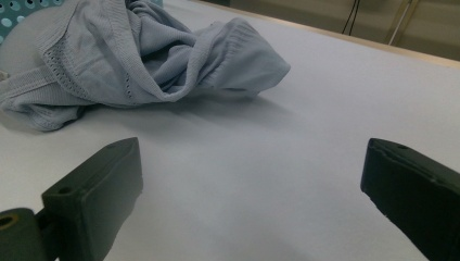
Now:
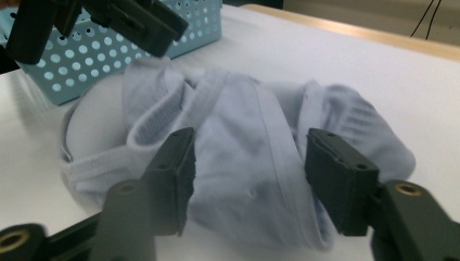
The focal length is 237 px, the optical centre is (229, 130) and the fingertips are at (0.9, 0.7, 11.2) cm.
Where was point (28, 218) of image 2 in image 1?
out of view
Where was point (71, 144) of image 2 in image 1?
[5, 63]
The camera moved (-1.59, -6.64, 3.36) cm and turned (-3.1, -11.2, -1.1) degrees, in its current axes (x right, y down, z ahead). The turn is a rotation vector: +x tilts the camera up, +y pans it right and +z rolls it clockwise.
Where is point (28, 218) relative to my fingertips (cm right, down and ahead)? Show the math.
Match in image 1: out of view, so can't triangulate
Estimated depth ≈ 17.9 cm
Right of the camera ≈ -15.4 cm
Down from the camera ≈ 6.7 cm
From the fingertips = (right, down, depth) − fingertips = (-15.4, 6.7, 17.9) − (0.9, 0.7, 11.2) = (-16.3, 6.0, 6.7) cm
Between the fingers? no
